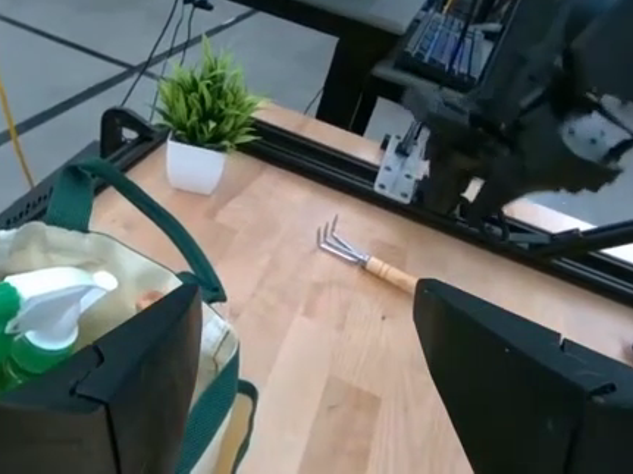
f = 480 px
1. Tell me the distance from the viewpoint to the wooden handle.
20.4 inches
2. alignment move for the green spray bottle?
Left 4.2 inches, down 1.9 inches
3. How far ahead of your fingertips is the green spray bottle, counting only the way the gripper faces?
2.9 inches
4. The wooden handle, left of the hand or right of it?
Right
